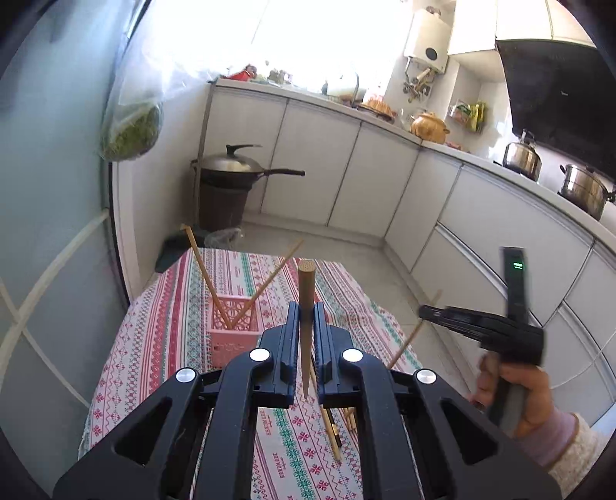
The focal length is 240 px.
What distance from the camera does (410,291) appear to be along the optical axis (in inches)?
47.98

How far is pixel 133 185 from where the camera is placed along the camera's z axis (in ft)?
1.703

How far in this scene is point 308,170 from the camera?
1227mm

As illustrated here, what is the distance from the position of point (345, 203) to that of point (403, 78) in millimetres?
1211

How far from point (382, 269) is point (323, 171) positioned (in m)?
0.648

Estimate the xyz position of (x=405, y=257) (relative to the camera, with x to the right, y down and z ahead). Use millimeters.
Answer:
(553, 37, 1277)

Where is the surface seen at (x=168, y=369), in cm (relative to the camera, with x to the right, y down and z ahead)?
(-22.3, 18.9, 29.7)

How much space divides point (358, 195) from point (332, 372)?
1.350 metres

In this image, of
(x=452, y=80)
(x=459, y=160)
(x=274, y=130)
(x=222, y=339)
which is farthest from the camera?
(x=452, y=80)

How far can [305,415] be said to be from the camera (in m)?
0.306

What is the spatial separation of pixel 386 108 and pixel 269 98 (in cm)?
74.2

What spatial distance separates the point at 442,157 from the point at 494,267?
64.6 centimetres

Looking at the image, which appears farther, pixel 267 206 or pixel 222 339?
pixel 267 206

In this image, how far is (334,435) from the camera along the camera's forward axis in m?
0.279

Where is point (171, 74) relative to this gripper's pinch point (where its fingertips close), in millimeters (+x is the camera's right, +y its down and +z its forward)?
(-162, -245, 57)

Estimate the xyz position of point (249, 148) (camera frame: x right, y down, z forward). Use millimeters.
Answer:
(-303, -531, 1116)

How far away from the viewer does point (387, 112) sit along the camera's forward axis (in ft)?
4.072

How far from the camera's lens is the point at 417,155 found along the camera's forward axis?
1232 millimetres

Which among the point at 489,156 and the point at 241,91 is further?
the point at 489,156

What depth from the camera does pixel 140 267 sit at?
668mm

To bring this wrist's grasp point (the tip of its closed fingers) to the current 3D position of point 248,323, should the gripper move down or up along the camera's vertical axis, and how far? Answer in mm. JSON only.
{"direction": "down", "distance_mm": 81}

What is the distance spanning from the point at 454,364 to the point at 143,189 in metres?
1.341

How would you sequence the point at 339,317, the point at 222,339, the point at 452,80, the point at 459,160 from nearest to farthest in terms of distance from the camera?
the point at 222,339
the point at 339,317
the point at 459,160
the point at 452,80

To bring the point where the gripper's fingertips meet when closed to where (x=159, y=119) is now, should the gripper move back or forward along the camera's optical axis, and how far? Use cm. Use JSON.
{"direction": "forward", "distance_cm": 9.3}

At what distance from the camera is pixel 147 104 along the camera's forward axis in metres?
0.188

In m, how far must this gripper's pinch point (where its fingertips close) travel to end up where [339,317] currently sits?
0.405

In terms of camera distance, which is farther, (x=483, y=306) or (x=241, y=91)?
(x=241, y=91)
